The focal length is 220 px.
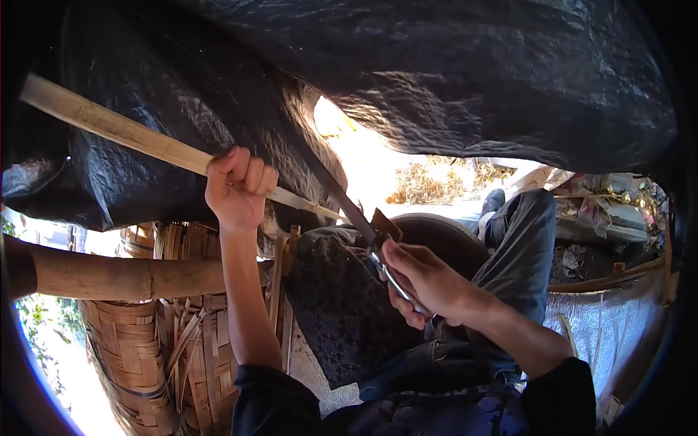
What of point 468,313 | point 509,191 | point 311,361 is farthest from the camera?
point 509,191

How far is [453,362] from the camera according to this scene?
0.261 m

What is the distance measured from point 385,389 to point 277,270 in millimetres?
447

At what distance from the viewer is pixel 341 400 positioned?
1.532 ft

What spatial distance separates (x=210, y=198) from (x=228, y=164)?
3.7cm

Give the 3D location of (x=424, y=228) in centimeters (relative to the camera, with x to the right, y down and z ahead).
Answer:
(27.0, 6.5, 72.0)

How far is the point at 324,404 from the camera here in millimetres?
489

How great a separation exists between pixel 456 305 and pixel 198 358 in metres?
0.652

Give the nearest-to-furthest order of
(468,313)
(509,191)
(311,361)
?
(468,313) → (311,361) → (509,191)

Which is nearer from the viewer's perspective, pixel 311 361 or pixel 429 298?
pixel 429 298

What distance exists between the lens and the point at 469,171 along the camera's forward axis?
100.2 centimetres

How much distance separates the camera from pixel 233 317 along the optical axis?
248mm

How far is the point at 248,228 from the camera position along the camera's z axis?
23.5 centimetres

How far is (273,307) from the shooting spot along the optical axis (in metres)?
0.612

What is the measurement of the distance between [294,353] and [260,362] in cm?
39.0

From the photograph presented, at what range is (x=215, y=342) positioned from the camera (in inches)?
18.63

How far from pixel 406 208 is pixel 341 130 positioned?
69.3cm

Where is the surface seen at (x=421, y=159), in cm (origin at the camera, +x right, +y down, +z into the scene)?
(39.4, -25.7, 108.7)

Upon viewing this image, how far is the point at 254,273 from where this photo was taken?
262mm

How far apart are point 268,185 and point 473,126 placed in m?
0.459

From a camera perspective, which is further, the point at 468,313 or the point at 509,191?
the point at 509,191

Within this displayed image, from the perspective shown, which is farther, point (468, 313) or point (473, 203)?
point (473, 203)

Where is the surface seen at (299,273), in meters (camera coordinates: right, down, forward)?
(-0.109, 0.154, 0.511)
